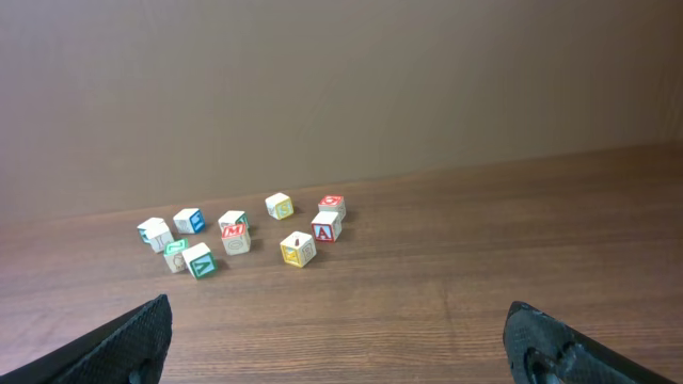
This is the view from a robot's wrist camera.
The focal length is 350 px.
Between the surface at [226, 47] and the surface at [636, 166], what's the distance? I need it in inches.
25.9in
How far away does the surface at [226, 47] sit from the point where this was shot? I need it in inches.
21.7in
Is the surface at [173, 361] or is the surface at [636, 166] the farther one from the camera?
The surface at [636, 166]
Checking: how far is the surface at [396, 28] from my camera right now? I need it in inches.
20.8in
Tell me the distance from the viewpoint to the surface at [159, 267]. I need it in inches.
18.9in
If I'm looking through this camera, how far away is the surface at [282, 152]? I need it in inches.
24.6in
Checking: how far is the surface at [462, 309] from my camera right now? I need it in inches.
12.9in
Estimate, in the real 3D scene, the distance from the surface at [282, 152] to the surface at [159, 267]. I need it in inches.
10.7in
